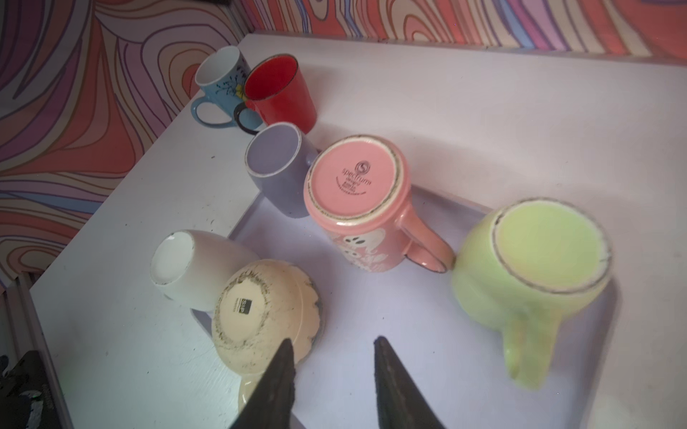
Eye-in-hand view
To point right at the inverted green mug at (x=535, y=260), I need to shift 12.2 centimetres to the right and 0.2 centimetres up.
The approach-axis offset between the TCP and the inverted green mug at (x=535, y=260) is 5.0 centimetres.
